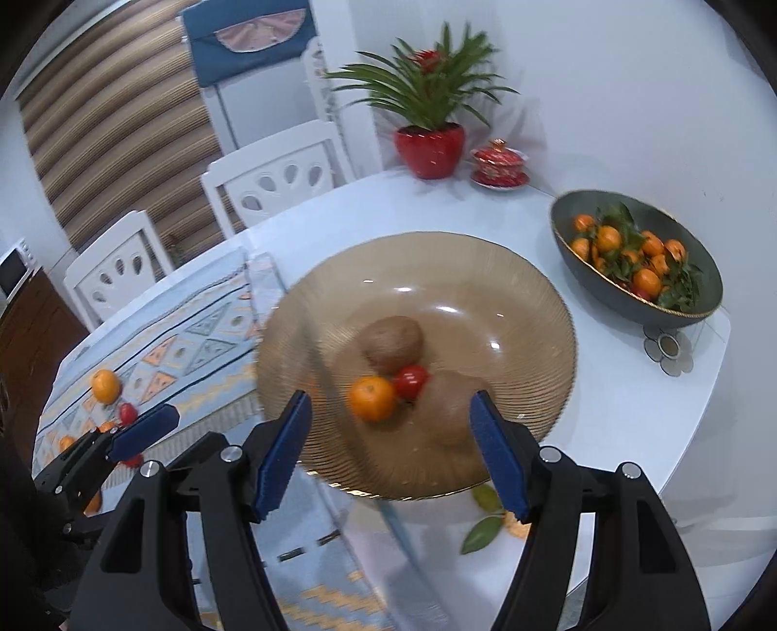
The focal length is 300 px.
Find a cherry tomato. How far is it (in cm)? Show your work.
Location: (411, 381)
Opposite edges: (399, 397), (418, 364)
Span in the image = sqrt((418 - 399)^2 + (397 - 364)^2) = 38 px
Physical span ≈ 3.3 cm
Distance = focal length * physical span / span in the image = 300 * 3.3 / 38 = 26.1 cm
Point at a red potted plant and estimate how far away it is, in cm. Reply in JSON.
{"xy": [430, 146], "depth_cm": 52.5}
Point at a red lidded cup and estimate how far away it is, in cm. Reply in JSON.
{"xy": [500, 163], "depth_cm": 46.4}
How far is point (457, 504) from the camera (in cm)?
20.1
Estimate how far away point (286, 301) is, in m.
0.29
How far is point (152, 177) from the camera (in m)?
1.20
